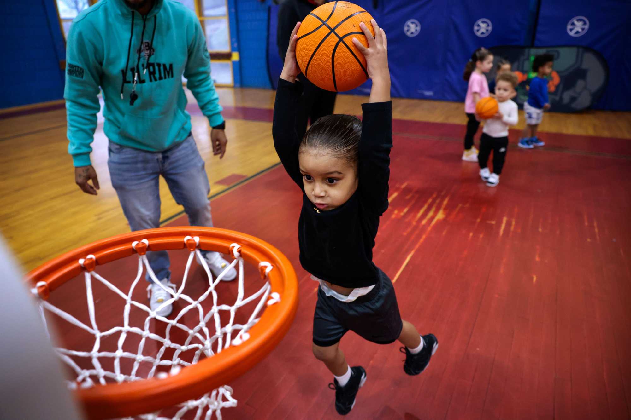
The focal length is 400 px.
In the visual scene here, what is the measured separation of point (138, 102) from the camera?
80.7 inches

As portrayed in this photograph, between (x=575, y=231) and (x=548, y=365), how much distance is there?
176cm

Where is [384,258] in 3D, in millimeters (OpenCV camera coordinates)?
(511, 356, 2977)

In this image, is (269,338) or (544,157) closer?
(269,338)

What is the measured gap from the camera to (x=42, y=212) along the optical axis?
12.7 feet

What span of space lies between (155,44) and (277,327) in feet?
5.46

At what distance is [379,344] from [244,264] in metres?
1.35

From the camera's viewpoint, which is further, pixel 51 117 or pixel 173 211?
pixel 51 117

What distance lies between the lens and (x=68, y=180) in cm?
478

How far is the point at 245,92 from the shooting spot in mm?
11453

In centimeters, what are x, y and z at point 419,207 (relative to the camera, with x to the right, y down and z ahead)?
(99, -2, 383)

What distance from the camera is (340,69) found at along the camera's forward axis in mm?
1361

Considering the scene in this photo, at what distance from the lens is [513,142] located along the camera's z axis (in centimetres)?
599

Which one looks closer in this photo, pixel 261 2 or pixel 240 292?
pixel 240 292

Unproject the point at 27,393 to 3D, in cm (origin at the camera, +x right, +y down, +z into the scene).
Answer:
(-36, 23, 50)

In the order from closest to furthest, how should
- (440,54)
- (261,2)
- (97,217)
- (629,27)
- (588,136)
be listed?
1. (97,217)
2. (588,136)
3. (629,27)
4. (440,54)
5. (261,2)

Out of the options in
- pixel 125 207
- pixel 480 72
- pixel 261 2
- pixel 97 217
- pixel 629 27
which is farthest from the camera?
pixel 261 2

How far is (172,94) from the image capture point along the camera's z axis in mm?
2139

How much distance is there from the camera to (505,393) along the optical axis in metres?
1.86

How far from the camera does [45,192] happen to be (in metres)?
4.38

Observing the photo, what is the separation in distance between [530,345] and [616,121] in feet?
23.4

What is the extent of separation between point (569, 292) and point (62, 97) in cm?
1202

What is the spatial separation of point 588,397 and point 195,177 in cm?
227
